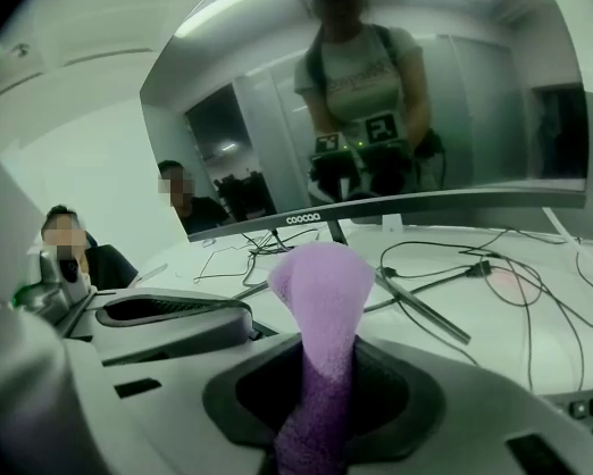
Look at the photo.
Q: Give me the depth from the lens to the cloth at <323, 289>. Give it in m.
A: 0.096 meters
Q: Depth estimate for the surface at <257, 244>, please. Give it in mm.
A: 534 millimeters
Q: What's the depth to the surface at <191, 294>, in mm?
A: 114 millimeters
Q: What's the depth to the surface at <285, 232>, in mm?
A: 556 millimeters
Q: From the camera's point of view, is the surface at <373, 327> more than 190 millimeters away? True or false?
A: false
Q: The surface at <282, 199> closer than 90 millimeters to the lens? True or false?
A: false
